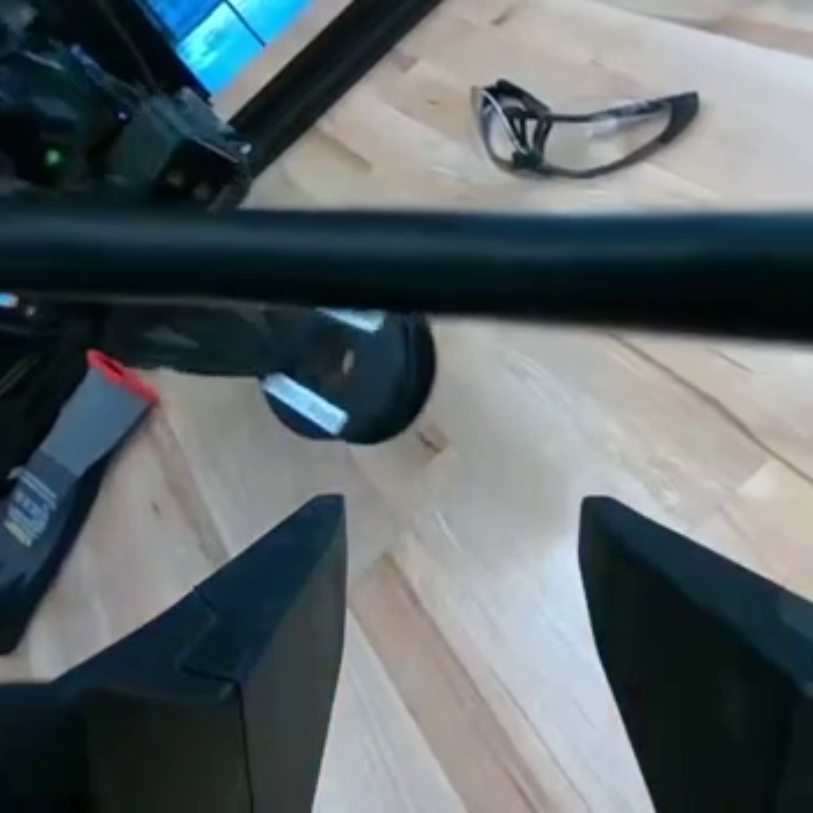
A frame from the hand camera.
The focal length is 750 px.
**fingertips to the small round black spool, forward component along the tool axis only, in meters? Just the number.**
0.182

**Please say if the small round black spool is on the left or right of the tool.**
left

